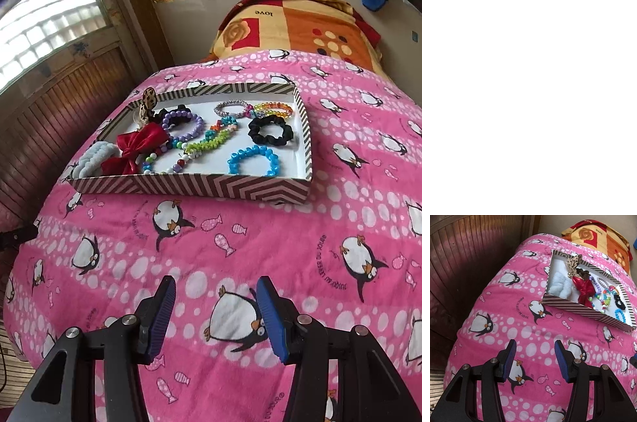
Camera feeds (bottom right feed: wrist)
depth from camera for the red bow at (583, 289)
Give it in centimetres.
Approximately 21.2 centimetres
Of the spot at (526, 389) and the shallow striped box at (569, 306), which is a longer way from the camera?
The shallow striped box at (569, 306)
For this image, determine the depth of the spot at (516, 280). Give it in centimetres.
Approximately 22.4 centimetres
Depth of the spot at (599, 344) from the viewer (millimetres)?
Approximately 184 millimetres
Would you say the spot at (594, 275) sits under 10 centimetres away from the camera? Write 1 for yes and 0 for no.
0
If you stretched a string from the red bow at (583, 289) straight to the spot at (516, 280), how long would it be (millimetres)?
Approximately 164 millimetres
